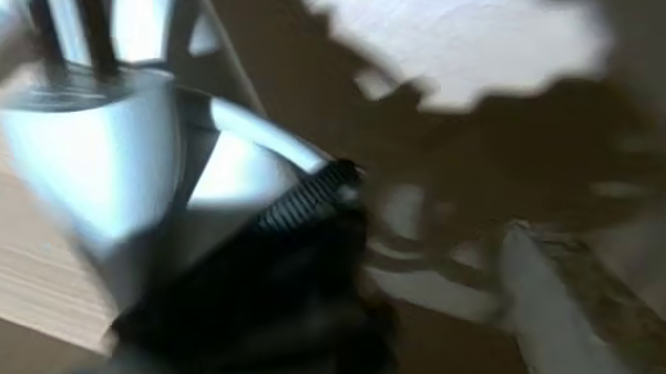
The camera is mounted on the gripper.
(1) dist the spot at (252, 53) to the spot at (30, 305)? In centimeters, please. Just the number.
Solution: 11
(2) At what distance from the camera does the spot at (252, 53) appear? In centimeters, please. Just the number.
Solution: 20
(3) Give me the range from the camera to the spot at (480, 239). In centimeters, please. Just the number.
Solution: 22
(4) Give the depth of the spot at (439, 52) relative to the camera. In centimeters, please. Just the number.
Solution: 20
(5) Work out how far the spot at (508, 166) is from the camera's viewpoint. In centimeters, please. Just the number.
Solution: 21
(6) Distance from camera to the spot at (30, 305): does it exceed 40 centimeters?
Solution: no
